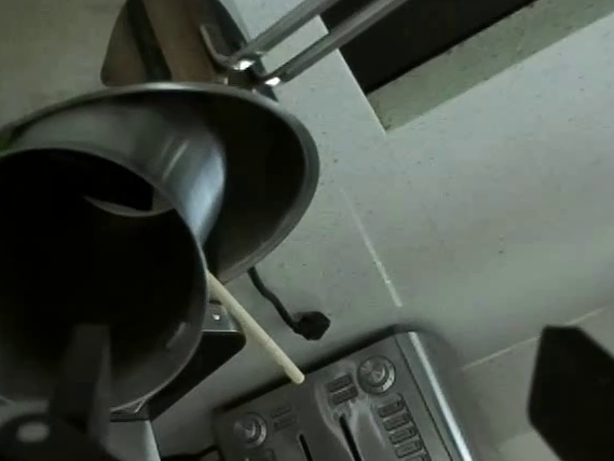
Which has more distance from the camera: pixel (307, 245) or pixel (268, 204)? pixel (307, 245)
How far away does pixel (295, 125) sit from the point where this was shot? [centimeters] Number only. 30
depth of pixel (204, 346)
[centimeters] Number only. 63
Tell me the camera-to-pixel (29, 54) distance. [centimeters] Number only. 27
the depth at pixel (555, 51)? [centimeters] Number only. 52
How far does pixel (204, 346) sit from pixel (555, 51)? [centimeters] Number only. 32
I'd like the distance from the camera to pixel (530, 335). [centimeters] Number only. 104
